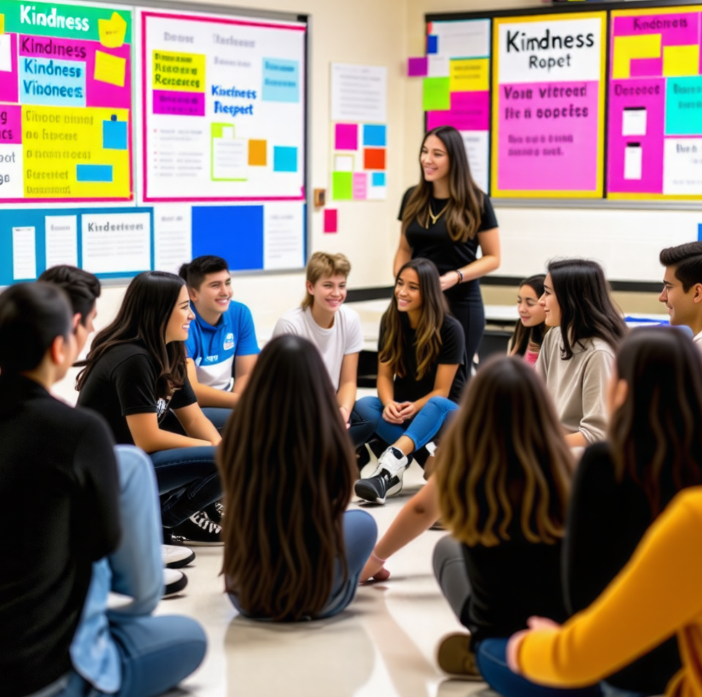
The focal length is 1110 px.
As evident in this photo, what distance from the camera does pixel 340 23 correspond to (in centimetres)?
603

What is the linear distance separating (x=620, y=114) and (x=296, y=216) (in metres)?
1.81

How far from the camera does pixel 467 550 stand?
2.24 metres

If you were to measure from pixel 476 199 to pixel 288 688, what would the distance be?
276 centimetres

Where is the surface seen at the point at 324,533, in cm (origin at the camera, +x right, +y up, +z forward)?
(-6, -43, 259)

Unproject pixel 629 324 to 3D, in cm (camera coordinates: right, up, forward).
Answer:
(136, 12, 538)

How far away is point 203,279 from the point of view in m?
3.98

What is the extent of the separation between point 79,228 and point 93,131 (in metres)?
0.44

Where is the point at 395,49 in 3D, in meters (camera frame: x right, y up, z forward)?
(0.26, 1.72, 6.37)

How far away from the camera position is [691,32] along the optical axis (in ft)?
18.5

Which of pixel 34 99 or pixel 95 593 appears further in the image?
pixel 34 99

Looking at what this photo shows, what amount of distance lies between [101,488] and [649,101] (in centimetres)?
457

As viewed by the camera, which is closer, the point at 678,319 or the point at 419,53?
the point at 678,319

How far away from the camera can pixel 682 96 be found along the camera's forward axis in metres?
5.71

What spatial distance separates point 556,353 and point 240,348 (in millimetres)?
1311

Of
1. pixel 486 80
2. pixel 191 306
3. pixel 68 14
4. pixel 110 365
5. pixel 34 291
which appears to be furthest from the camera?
pixel 486 80

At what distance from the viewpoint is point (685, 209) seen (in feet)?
18.8

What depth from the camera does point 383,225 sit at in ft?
21.2

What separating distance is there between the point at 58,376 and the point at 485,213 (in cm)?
294

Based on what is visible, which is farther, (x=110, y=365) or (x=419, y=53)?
(x=419, y=53)

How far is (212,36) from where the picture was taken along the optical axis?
17.9 ft

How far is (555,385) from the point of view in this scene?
3.48 meters

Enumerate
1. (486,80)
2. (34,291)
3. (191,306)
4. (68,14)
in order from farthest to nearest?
(486,80), (68,14), (191,306), (34,291)
